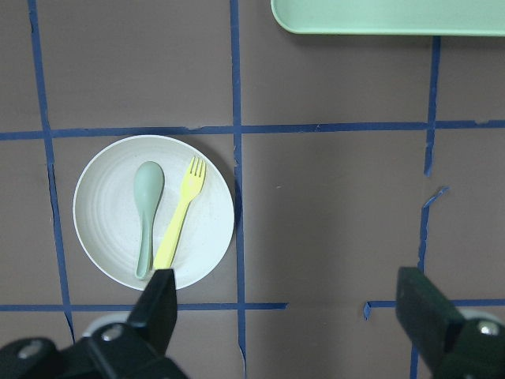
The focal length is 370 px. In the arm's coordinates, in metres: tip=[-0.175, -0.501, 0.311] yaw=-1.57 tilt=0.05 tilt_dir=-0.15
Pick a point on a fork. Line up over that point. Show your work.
Fork: at (193, 178)
Where the gripper would land: (271, 179)
Error right in the image ~ -0.098 m
Error up in the image ~ 0.005 m
Image right, in the arm's axes = (cos(yaw), sin(yaw)) = (cos(-1.57), sin(-1.57)) = (0.001, -1.000)
Image up, in the arm's axes = (-sin(yaw), cos(yaw)) = (1.000, 0.001)
Move = error right * image right + error up * image up = -0.098 * (0.001, -1.000) + 0.005 * (1.000, 0.001) = (0.005, 0.098) m
Goal = tip + move = (-0.175, -0.501) + (0.005, 0.098) = (-0.170, -0.403) m
Length of the move = sqrt(0.005**2 + 0.098**2) = 0.098 m
Lined up to begin with (within 0.02 m)? 0.098 >= 0.02, so no
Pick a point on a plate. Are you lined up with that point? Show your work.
Plate: at (106, 215)
Where the gripper would land: (271, 179)
Error right in the image ~ -0.213 m
Error up in the image ~ -0.042 m
Image right, in the arm's axes = (cos(yaw), sin(yaw)) = (cos(-1.57), sin(-1.57)) = (0.001, -1.000)
Image up, in the arm's axes = (-sin(yaw), cos(yaw)) = (1.000, 0.001)
Move = error right * image right + error up * image up = -0.213 * (0.001, -1.000) + (-0.042) * (1.000, 0.001) = (-0.042, 0.213) m
Goal = tip + move = (-0.175, -0.501) + (-0.042, 0.213) = (-0.217, -0.288) m
Length of the move = sqrt((-0.042)**2 + 0.213**2) = 0.217 m
Lined up (within 0.02 m)? 0.217 >= 0.02, so no
